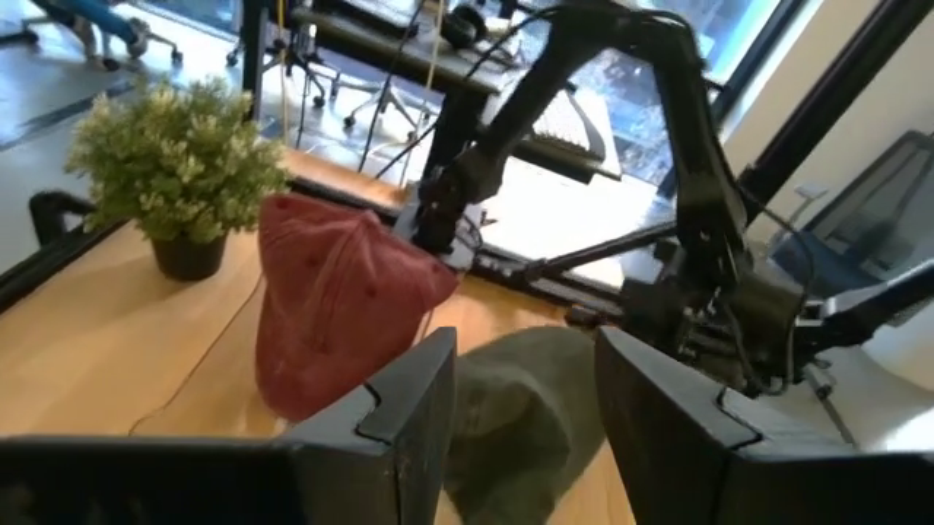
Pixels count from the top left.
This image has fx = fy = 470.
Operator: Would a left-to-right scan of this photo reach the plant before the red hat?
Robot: Yes
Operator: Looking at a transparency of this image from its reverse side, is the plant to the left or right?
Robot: Right
